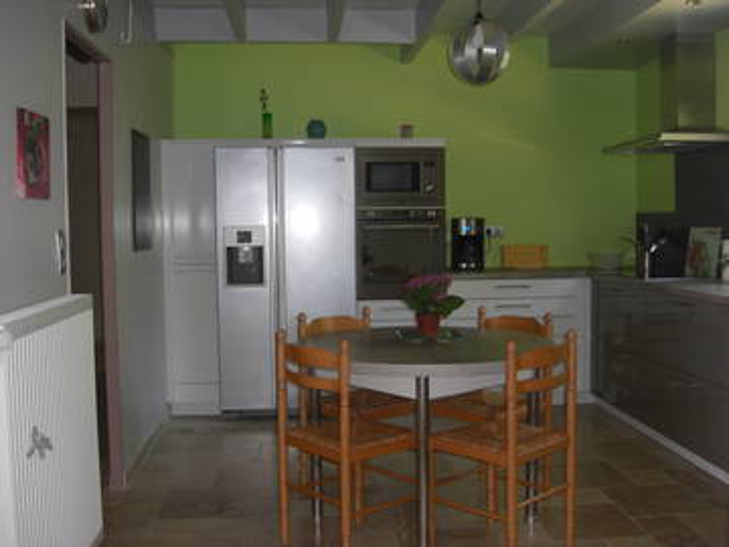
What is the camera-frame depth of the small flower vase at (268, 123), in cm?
536.8
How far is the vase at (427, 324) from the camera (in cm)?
354.2
